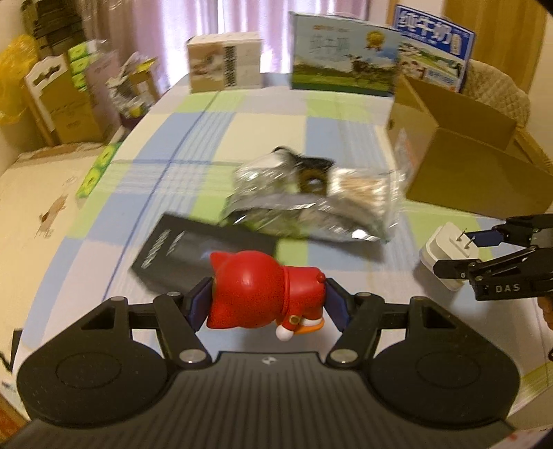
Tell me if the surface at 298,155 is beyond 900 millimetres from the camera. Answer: no
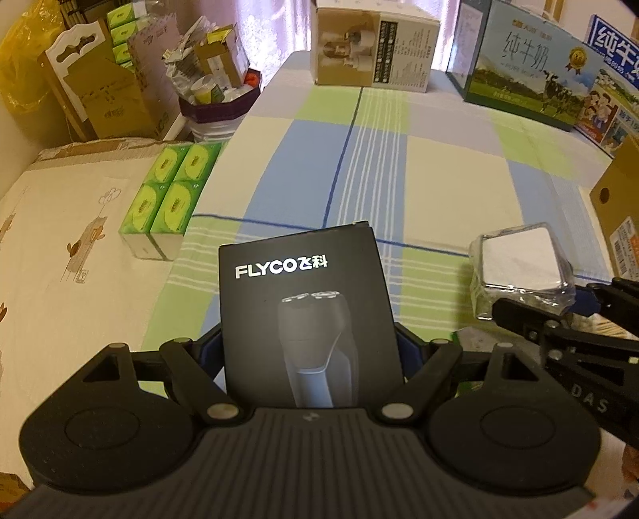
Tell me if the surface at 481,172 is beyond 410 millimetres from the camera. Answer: no
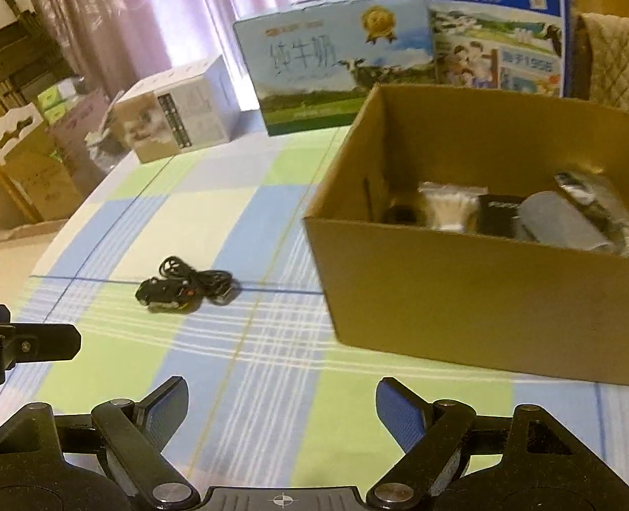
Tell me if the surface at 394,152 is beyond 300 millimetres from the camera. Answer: yes
